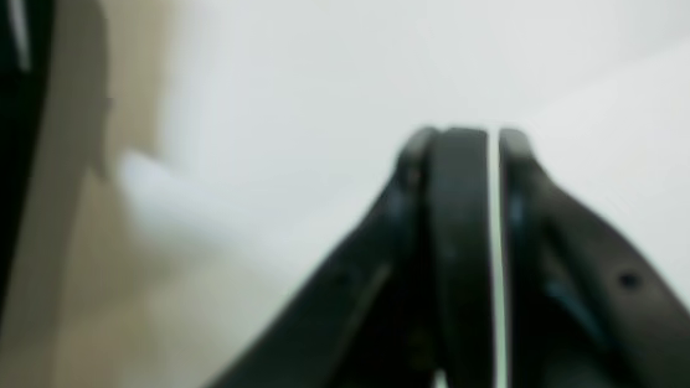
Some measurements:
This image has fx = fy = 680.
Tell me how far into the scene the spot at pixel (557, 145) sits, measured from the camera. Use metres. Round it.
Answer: approx. 0.22 metres
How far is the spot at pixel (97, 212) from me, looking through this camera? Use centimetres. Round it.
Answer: approx. 21 centimetres
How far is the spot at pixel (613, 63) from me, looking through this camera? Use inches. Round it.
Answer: approx. 9 inches
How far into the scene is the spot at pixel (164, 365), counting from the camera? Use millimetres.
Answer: approx. 203 millimetres
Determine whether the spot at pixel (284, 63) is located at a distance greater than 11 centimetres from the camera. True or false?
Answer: true
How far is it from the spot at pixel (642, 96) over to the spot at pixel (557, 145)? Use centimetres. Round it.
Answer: approx. 4 centimetres
